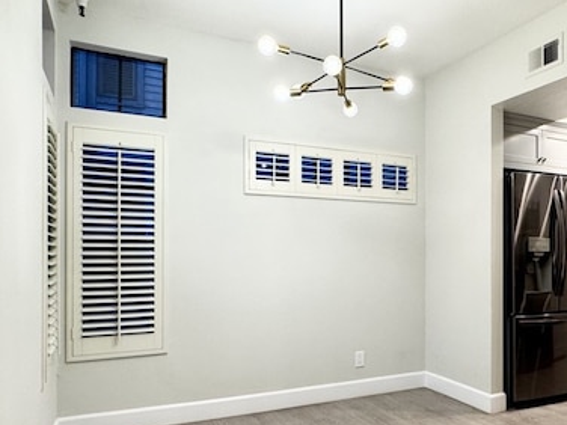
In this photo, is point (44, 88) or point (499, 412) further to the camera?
point (499, 412)

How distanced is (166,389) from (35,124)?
1929mm

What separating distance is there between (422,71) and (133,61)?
2349 mm

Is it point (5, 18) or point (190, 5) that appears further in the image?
point (190, 5)

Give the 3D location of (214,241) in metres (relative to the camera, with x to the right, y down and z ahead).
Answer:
(-0.48, 0.22, 3.63)

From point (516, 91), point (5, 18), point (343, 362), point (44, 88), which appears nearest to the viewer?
point (5, 18)

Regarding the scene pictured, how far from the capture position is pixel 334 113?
13.3ft

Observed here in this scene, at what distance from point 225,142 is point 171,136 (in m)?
0.38

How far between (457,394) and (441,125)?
2292 millimetres

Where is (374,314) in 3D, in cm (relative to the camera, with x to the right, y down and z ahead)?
(79, 88, 405)

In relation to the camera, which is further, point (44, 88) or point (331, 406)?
point (331, 406)

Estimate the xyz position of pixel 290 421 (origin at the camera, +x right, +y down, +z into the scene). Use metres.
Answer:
(0.06, 1.51, 3.41)

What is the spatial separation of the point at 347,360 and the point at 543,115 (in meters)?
2.58

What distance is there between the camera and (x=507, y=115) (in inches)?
147

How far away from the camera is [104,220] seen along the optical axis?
3.38m

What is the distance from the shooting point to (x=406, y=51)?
3865mm

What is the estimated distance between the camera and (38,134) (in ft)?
8.44

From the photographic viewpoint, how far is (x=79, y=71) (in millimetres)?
3542

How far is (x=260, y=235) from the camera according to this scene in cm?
375

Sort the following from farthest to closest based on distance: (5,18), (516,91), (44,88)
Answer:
(516,91) > (44,88) > (5,18)

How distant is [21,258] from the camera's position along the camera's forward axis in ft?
6.97

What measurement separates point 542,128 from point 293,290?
2.49 metres

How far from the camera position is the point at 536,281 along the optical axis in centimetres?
357
